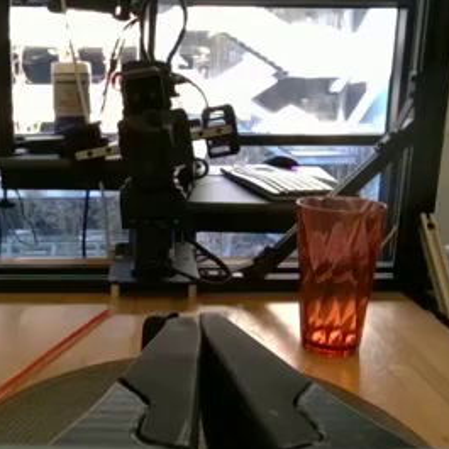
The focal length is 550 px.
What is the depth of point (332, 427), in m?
0.062
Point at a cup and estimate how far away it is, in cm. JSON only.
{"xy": [339, 221], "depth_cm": 55.9}
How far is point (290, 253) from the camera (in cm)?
77.2
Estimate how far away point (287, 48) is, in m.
3.150
